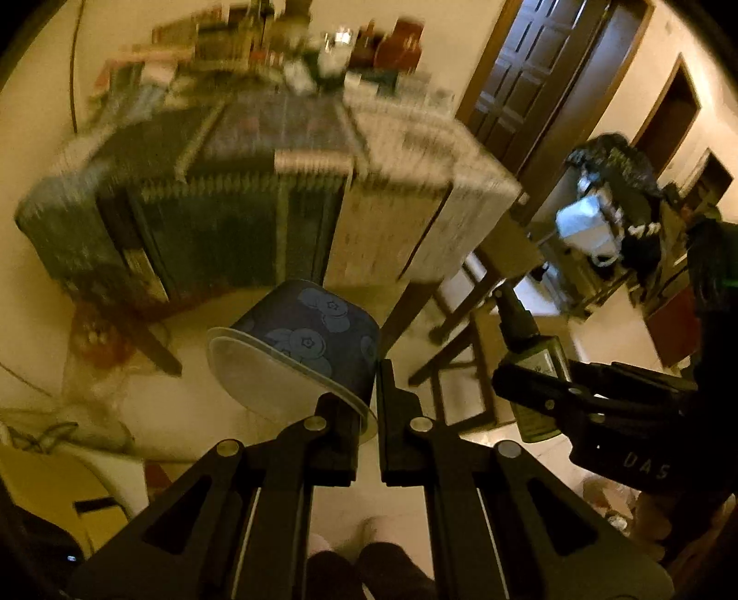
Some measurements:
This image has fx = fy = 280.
Is a dark blue paper cup in the frame? (Y/N)
Y
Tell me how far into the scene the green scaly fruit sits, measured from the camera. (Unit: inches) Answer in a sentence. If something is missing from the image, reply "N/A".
N/A
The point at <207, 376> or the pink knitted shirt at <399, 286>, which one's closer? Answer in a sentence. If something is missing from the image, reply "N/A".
N/A
Find a dark wooden door and give the pixel. If something is missing from the image, reply "N/A".
<530, 78>
Could you estimate how far the point at <175, 414> is from the camera (inches)? Answer in a sentence.
In camera coordinates, the point at <175, 414> has a depth of 26 inches.
camera distance: the point at <526, 102> less than the point at <450, 439>? (Y/N)
N
